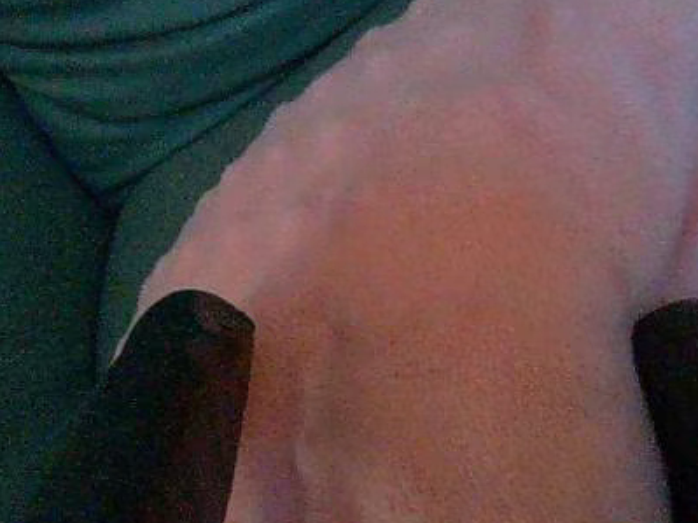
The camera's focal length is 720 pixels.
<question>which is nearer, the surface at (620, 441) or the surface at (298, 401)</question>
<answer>I'd say the surface at (620, 441).</answer>
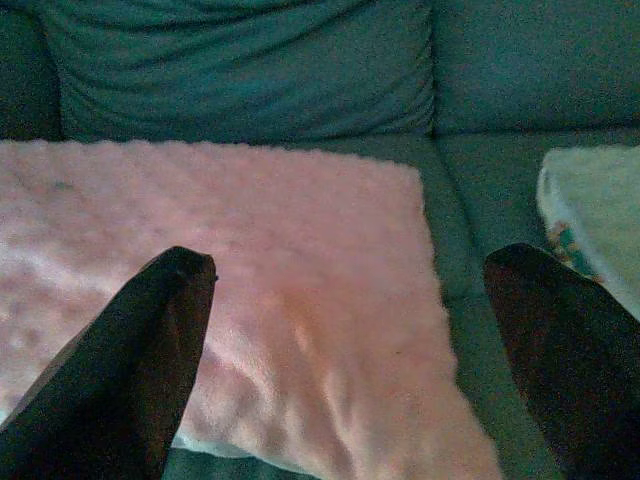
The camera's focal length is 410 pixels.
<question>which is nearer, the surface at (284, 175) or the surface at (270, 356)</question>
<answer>I'd say the surface at (270, 356).</answer>
